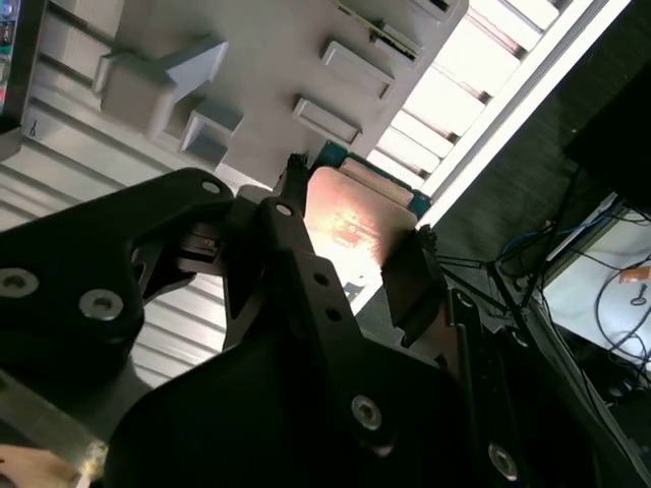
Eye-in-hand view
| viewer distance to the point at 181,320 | 472 millimeters. |
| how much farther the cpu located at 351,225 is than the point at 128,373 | 81 millimeters. |
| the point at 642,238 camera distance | 1221 millimeters. |
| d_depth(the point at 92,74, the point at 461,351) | 235 millimeters. |
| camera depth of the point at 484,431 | 70 millimeters. |
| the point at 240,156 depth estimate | 355 millimeters. |
